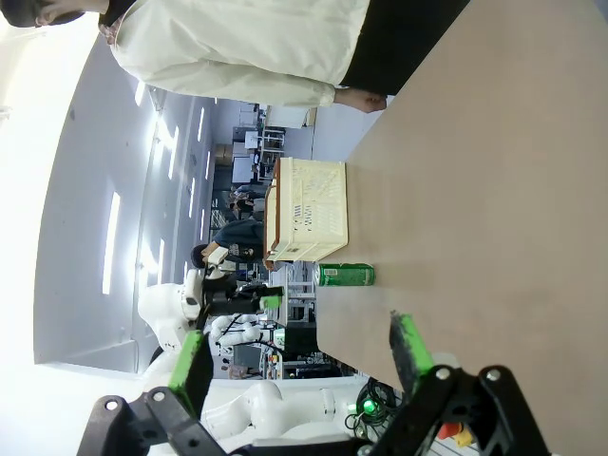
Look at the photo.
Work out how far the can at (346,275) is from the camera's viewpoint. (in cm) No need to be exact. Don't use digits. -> seventy-six centimetres
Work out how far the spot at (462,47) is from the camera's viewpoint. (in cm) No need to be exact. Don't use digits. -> forty-four centimetres
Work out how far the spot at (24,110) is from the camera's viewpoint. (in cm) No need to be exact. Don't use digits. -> one hundred fifty-one centimetres
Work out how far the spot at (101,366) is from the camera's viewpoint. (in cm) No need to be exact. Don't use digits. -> two hundred fifty-four centimetres
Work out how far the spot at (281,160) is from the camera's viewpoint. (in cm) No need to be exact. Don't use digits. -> ninety-six centimetres
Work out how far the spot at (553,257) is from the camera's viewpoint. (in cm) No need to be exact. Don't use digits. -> twenty-nine centimetres
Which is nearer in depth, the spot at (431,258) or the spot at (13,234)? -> the spot at (431,258)
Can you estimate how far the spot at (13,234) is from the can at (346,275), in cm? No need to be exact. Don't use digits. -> two hundred five centimetres
